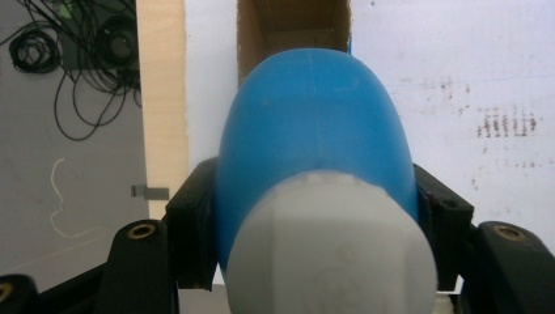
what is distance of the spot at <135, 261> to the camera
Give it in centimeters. 6.1 centimeters
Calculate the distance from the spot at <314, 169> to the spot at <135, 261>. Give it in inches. 1.8 inches
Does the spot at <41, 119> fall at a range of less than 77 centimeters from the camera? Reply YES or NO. NO
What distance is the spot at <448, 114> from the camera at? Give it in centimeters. 38.2 centimeters
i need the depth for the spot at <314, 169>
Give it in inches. 2.7 inches
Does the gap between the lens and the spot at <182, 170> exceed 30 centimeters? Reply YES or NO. YES
